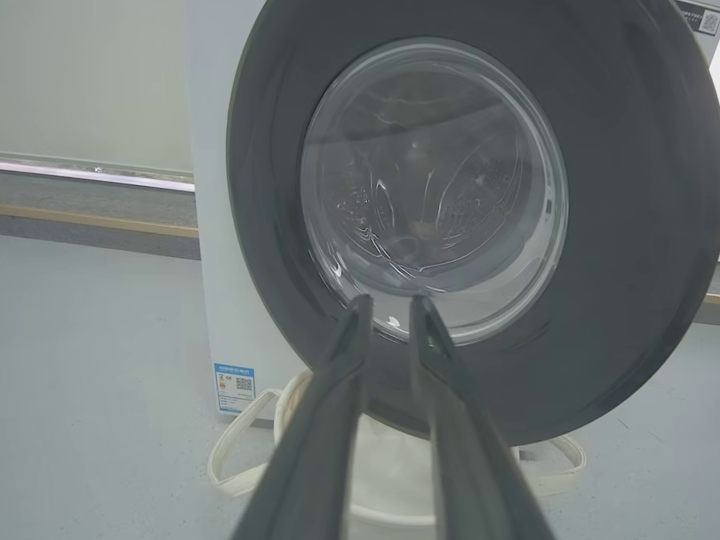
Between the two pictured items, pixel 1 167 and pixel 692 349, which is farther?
pixel 1 167

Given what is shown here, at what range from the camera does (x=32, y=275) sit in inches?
48.86

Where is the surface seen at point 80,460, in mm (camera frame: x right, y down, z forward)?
(-467, 320, 667)

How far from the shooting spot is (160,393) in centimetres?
81.3

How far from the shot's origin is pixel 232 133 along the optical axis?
0.443 m

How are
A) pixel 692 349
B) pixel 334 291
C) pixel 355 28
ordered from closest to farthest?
1. pixel 355 28
2. pixel 334 291
3. pixel 692 349

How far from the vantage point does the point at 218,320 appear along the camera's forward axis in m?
0.626

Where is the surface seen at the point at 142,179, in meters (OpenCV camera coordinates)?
(-0.759, -0.318, 1.386)

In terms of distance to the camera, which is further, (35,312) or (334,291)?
(35,312)

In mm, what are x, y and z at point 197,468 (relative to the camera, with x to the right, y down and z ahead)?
(-272, 333, 662)

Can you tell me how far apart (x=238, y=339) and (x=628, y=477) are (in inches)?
29.49

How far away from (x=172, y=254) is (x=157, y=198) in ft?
0.678

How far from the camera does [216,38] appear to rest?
427 millimetres

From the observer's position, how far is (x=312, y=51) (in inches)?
15.66

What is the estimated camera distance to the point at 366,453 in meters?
0.587

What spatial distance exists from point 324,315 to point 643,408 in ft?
2.608

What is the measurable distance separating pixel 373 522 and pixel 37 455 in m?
0.629

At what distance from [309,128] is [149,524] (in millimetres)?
606

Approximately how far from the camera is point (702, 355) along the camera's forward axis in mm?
990

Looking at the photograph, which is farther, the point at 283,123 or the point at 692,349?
the point at 692,349

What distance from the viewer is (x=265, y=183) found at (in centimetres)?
47.2

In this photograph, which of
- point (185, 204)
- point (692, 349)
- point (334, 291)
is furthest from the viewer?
point (185, 204)

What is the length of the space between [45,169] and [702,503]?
2.060 meters
